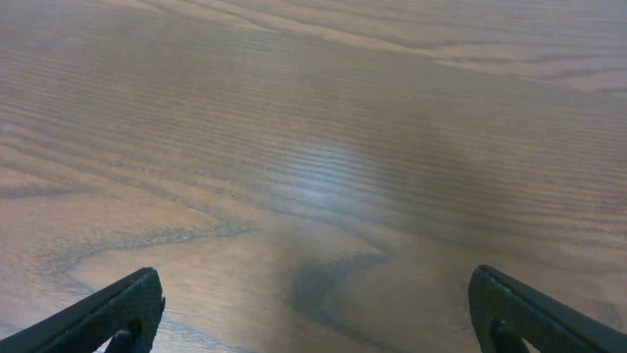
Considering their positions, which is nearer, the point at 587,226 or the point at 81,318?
the point at 81,318

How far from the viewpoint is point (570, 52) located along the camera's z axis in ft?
0.972

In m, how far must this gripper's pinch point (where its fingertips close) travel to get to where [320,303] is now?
0.089

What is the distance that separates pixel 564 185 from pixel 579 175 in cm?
1.7

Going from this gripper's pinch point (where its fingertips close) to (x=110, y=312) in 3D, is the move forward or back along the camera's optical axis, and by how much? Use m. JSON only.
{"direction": "back", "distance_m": 0.022}

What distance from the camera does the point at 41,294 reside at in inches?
6.66

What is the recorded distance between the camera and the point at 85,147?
0.699 ft

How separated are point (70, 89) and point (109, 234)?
126 millimetres

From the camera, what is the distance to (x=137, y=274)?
8.6 centimetres

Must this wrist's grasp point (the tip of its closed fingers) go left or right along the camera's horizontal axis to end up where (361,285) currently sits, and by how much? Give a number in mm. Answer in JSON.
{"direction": "right", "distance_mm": 29}

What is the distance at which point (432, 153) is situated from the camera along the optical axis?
0.229 meters

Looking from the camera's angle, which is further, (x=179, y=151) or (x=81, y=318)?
(x=179, y=151)

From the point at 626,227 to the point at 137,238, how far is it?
31.4 centimetres

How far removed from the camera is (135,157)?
0.696 ft

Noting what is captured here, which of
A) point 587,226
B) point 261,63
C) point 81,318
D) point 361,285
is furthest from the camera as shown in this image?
point 261,63

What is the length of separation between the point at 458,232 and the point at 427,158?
0.184ft

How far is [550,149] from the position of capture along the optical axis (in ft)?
0.783

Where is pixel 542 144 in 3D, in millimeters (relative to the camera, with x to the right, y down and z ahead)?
(177, -23, 240)

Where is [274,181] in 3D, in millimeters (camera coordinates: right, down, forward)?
(-24, 5, 210)

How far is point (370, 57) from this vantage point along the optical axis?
274 millimetres

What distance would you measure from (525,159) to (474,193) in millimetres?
55

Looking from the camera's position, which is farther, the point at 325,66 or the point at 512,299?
the point at 325,66

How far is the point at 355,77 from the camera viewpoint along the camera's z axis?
10.29 inches

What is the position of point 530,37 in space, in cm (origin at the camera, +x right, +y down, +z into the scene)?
(21.2, -13.2, 30.3)

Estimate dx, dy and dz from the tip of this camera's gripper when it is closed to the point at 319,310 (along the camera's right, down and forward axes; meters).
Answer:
(0.005, 0.039, 0.079)

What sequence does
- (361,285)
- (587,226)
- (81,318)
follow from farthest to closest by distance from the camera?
(587,226) → (361,285) → (81,318)

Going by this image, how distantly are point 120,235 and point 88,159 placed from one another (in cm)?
6.2
